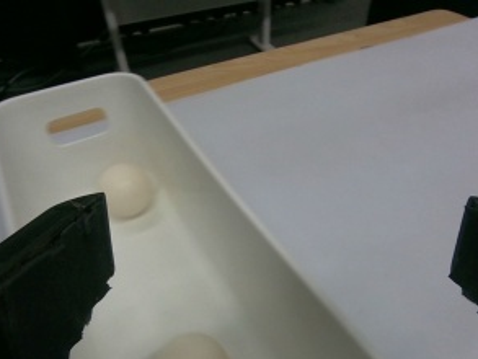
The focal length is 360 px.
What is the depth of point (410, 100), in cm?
40.2
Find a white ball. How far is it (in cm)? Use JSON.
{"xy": [126, 183], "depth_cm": 27.3}
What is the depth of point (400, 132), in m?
0.360
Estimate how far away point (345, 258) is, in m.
0.254
